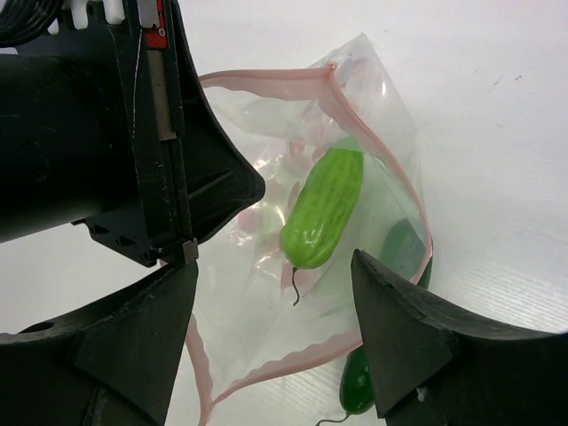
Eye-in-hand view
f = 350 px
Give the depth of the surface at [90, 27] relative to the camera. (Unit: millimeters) About 104 mm.
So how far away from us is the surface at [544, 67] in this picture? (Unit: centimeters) 32.2 cm from the camera.
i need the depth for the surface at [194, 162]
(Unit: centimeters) Maybe 16.0 cm.
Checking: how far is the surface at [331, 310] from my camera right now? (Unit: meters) Its depth is about 0.334 m.
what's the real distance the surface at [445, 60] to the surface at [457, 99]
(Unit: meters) It's about 0.046 m.
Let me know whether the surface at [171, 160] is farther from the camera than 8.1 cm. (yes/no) yes
